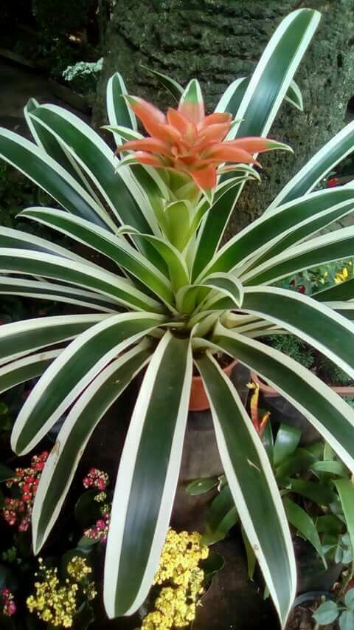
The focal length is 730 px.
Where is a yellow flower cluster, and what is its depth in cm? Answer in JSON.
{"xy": [178, 582], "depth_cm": 99.4}
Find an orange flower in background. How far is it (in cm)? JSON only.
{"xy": [191, 139], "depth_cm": 81.3}
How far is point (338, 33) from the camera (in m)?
1.143
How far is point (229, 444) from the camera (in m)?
0.854
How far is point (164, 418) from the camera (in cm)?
83.2
